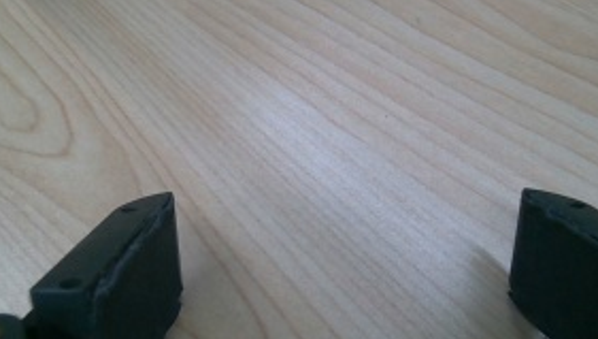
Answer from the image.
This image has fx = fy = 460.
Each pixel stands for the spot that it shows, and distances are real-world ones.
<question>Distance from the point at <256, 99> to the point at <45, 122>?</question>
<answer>About 5.7 centimetres</answer>
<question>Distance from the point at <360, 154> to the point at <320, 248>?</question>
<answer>About 2.8 centimetres</answer>
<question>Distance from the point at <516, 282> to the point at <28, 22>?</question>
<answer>About 15.7 centimetres</answer>
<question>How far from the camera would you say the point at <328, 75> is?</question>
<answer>About 13.4 centimetres</answer>
